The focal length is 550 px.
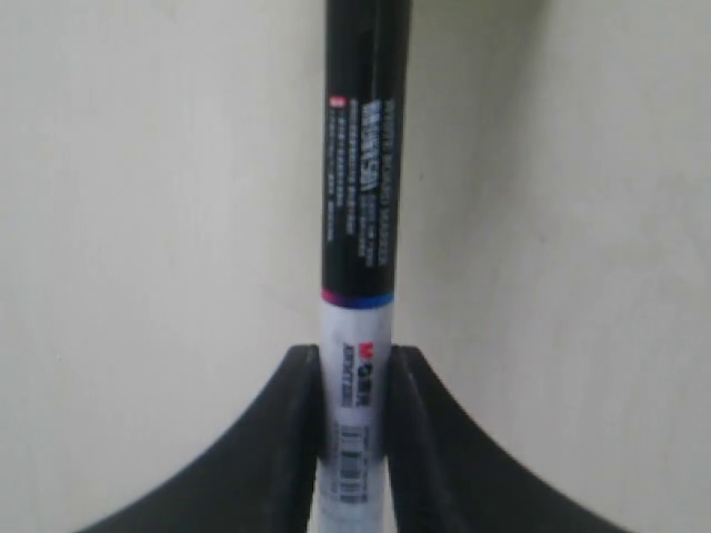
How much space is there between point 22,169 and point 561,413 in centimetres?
23.4

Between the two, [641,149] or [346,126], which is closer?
[346,126]

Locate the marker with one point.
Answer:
[362, 222]

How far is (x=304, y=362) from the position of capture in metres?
0.105

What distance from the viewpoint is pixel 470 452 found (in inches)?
3.05

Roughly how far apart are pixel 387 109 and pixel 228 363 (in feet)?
0.464

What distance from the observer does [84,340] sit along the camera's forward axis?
0.243m

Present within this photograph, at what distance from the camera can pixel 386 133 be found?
88mm

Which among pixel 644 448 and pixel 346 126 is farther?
pixel 644 448

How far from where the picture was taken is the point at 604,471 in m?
0.140

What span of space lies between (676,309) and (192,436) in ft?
0.583

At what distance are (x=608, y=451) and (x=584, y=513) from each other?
87 mm

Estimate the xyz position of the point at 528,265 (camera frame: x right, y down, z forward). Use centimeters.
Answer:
(4.5, 0.6, 14.0)

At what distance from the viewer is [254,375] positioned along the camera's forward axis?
196 millimetres

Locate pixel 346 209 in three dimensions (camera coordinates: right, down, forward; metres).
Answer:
(-0.001, -0.005, 0.091)

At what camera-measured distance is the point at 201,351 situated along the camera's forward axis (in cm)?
20.7

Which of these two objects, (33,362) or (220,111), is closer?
(220,111)

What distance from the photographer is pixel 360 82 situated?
0.086m
